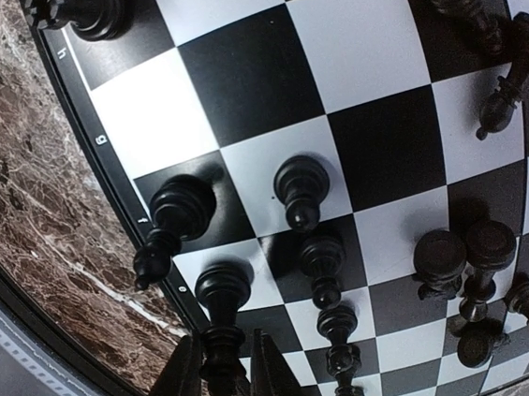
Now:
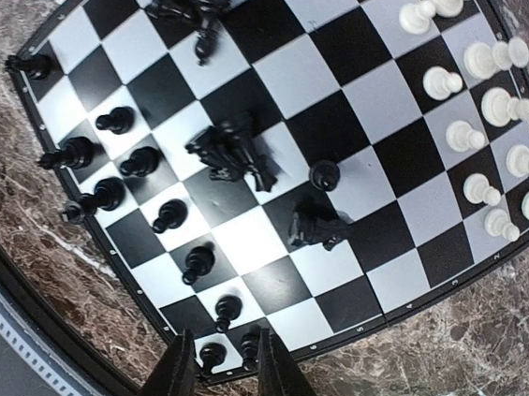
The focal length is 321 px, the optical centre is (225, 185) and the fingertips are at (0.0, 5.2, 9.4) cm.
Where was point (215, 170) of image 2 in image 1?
[430, 291]
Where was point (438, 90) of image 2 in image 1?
out of view
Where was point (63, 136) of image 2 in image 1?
[152, 170]
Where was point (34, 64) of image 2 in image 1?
[96, 6]
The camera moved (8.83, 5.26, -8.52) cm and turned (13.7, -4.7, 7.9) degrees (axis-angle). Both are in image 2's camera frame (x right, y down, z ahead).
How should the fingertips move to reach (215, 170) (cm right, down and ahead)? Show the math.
In image 1: (430, 291)
Lens distortion: too large to triangulate
Depth ≈ 16.0 cm
Right of the camera = (x - centre x) * depth / focal length = (215 - 225) * 16.0 / 321 = -0.5 cm
Down from the camera = (y - centre y) * depth / focal length = (170 - 185) * 16.0 / 321 = -0.7 cm
Offset = (right, down, depth) - fingertips = (-0.5, -0.7, 16.0) - (0.0, 5.2, 9.4) = (-0.5, -5.9, 6.6) cm
Between the fingers? no
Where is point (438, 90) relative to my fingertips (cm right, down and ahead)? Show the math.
In image 1: out of view, so can't triangulate
Depth ≈ 12.5 cm
Right of the camera ≈ 10.1 cm
Down from the camera ≈ -4.5 cm
Offset = (right, down, depth) - fingertips = (10.1, -4.5, 12.5) - (0.0, 5.2, 9.4) = (10.1, -9.7, 3.1) cm
Between the fingers? no
